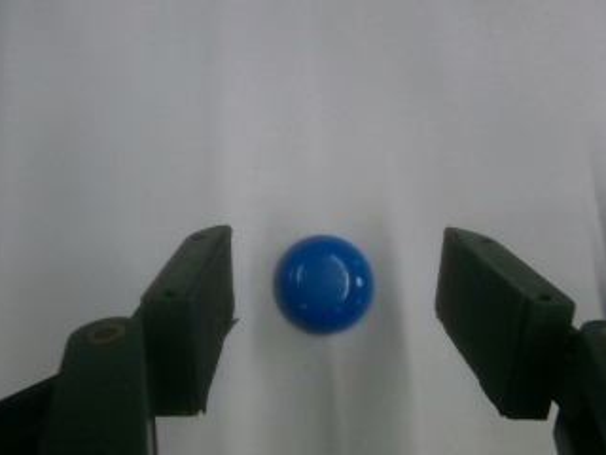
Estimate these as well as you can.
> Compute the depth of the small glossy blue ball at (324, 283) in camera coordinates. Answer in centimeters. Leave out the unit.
12.3
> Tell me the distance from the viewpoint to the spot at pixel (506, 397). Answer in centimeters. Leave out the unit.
7.0
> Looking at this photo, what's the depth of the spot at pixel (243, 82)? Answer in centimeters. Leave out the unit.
13.5
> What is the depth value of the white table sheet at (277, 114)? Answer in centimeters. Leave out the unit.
13.4
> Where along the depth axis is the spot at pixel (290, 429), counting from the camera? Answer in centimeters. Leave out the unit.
11.8
